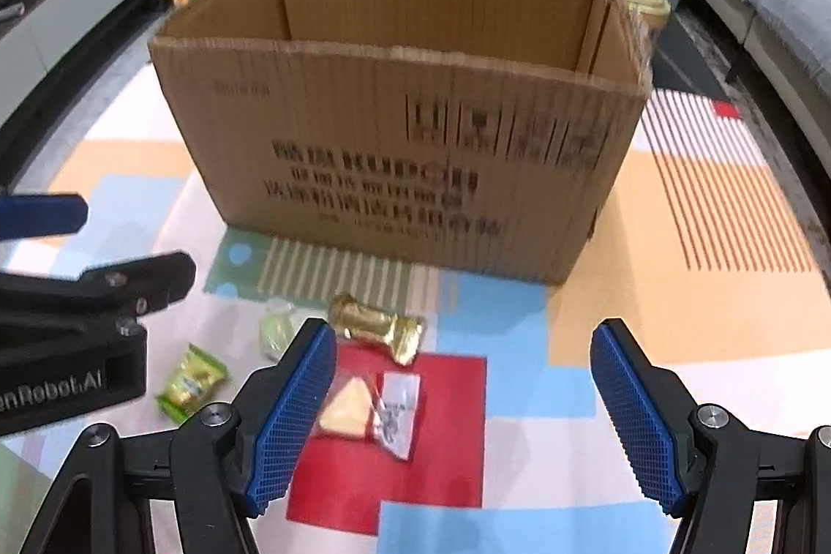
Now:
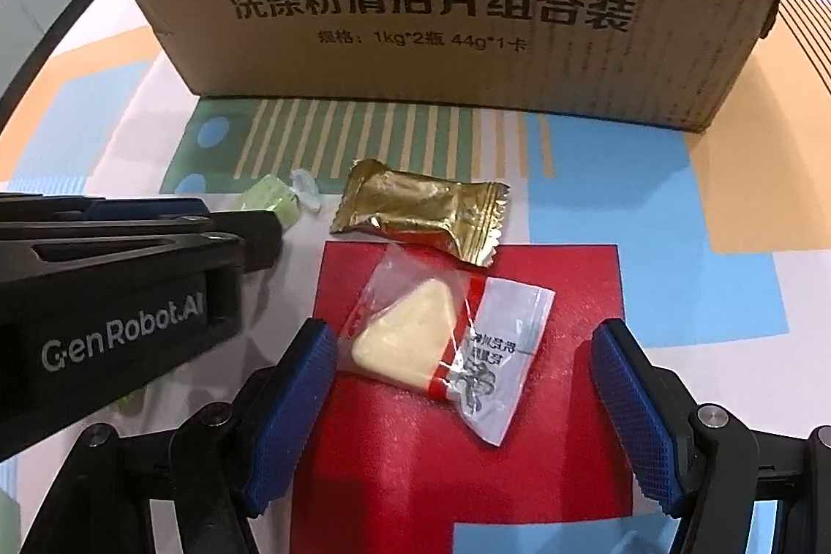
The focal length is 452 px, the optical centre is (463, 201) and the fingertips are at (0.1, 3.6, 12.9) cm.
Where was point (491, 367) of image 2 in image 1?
[404, 416]
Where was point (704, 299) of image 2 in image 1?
[540, 391]
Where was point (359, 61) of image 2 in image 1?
[342, 232]
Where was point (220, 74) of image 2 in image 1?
[245, 214]
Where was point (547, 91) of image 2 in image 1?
[456, 260]
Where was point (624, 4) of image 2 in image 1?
[496, 225]
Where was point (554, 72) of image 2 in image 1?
[459, 253]
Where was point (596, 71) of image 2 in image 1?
[483, 254]
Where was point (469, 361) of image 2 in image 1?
[386, 418]
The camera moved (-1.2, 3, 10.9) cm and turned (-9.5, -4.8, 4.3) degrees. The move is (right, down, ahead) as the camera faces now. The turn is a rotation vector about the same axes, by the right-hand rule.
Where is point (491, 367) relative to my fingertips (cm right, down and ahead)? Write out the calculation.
Match in image 1: (404, 416)
Lens distortion: too large to triangulate
Estimated depth ≈ 11.5 cm
Right of the camera ≈ 0.7 cm
Down from the camera ≈ 4.4 cm
Offset = (right, down, depth) - fingertips = (0.7, 4.4, 11.5) - (0.1, 3.6, 12.9) = (0.6, 0.8, -1.4) cm
Between the fingers? yes
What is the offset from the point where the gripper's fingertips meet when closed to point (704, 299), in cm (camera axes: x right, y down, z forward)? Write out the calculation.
Match in image 1: (540, 391)
Lens distortion: too large to triangulate
Estimated depth ≈ 13.0 cm
Right of the camera ≈ 7.9 cm
Down from the camera ≈ 3.2 cm
Offset = (right, down, depth) - fingertips = (7.9, 3.2, 13.0) - (0.1, 3.6, 12.9) = (7.8, -0.4, 0.1) cm
Between the fingers? no
